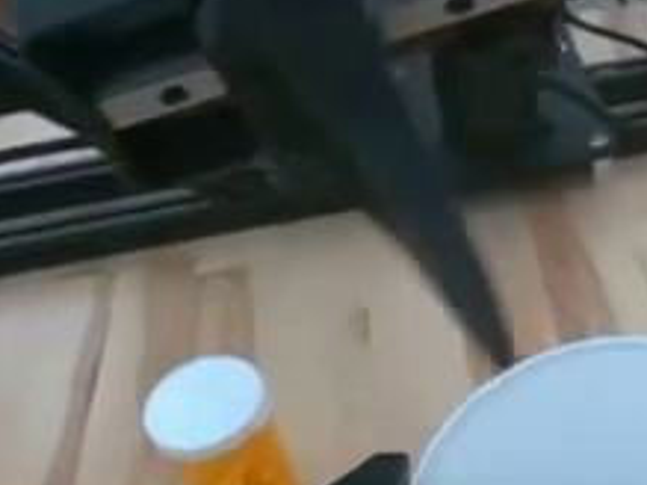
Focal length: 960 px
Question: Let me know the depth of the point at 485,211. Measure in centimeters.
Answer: 52.4 centimeters, roughly.

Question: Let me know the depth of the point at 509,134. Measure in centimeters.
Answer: 52.1 centimeters, roughly.

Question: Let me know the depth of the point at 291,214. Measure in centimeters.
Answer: 55.7 centimeters, roughly.

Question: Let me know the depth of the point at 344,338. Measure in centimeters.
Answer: 47.2 centimeters, roughly.

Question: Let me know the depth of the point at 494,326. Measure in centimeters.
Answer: 16.3 centimeters, roughly.

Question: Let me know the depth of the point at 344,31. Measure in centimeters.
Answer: 17.7 centimeters, roughly.

